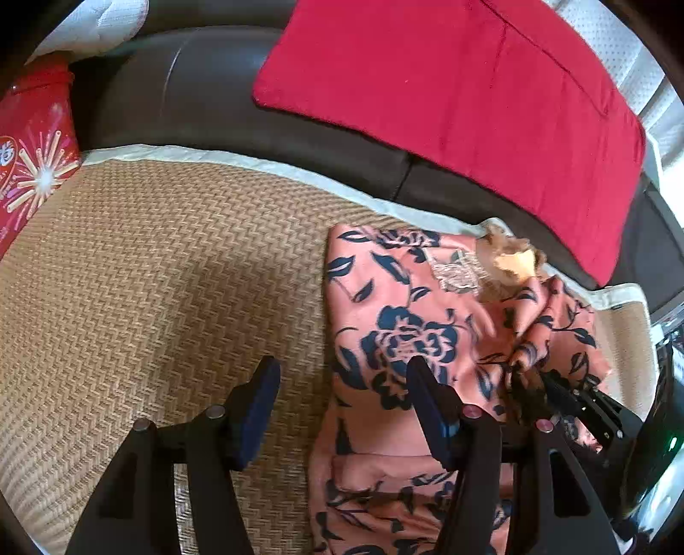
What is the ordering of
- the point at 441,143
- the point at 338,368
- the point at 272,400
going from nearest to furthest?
the point at 272,400 < the point at 338,368 < the point at 441,143

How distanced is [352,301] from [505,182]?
307 millimetres

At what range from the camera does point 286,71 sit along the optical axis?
212mm

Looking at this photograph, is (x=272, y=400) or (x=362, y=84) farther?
(x=362, y=84)

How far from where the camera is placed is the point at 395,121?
0.26 meters

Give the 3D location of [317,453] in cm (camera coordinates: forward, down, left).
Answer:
(12.5, 8.8, 1.2)

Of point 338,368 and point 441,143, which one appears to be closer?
point 338,368

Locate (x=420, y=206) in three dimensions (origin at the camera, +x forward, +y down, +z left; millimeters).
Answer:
(342, -121, -111)

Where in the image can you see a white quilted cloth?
[94,21]

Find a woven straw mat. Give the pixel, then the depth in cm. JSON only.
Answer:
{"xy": [162, 273], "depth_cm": 14.6}

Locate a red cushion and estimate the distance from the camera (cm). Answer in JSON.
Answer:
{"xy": [462, 94], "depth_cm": 23.6}

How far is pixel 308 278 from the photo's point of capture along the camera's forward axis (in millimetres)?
192

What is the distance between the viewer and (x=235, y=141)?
0.27 m

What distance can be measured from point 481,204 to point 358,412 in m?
0.34

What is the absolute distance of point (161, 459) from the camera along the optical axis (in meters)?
0.06

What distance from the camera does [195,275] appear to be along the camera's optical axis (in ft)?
0.51

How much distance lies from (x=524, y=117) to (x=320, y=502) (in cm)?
47.9

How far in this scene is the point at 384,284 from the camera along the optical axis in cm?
19.4

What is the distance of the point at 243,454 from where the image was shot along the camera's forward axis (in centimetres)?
6.3

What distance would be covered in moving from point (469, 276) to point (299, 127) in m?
0.25
